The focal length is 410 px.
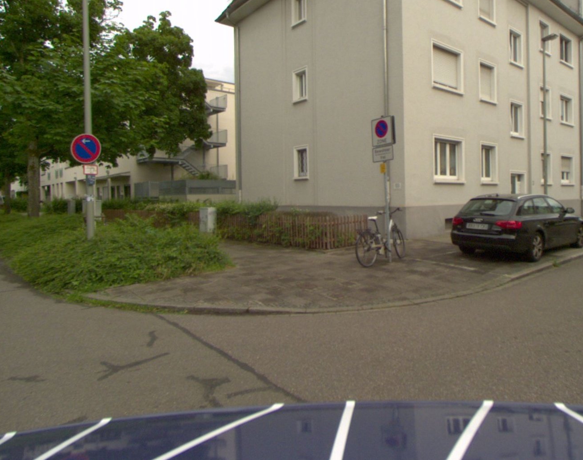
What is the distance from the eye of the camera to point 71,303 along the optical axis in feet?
23.5

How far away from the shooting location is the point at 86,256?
8.48m

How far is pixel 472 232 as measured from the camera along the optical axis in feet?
26.9

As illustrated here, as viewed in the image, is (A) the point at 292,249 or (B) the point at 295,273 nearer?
(B) the point at 295,273

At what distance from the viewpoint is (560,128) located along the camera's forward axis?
17873mm

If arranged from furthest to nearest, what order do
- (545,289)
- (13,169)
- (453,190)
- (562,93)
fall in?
(13,169) → (562,93) → (453,190) → (545,289)

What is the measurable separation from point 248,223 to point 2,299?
20.1 ft

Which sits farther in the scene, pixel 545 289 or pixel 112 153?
pixel 112 153

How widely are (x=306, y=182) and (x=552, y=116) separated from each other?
485 inches

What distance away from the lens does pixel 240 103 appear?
773 inches

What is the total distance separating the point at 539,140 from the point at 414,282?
539 inches

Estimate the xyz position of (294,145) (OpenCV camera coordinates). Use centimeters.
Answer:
(21, -341, 1636)

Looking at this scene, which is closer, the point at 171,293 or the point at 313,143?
the point at 171,293

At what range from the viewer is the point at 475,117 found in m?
13.6

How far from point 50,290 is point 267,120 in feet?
38.8

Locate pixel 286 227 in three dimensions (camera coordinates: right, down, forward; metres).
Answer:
(-0.06, -0.08, 11.25)

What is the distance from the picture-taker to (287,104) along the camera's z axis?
16.6 meters

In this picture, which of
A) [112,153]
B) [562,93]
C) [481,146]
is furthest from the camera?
[562,93]

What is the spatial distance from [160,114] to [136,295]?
45.7 feet

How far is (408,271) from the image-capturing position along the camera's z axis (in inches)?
328

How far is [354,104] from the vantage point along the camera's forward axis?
12.1 meters

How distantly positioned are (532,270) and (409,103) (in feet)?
20.0

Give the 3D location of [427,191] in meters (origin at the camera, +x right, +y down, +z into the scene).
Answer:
(4.32, -1.21, 12.29)
